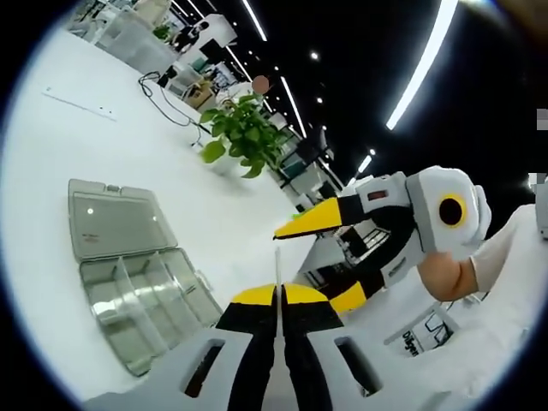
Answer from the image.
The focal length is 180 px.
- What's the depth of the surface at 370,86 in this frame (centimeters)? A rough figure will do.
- I'd estimate 250 centimeters.
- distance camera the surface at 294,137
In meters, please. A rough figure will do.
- Around 5.41 meters.
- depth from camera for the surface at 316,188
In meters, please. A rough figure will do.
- Estimated at 5.29 meters.
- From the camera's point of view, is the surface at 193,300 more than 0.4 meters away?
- Nope
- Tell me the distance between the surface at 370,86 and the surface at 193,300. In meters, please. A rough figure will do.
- Looks like 3.75 meters.
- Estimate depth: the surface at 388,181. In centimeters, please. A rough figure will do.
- I'd estimate 14 centimeters.
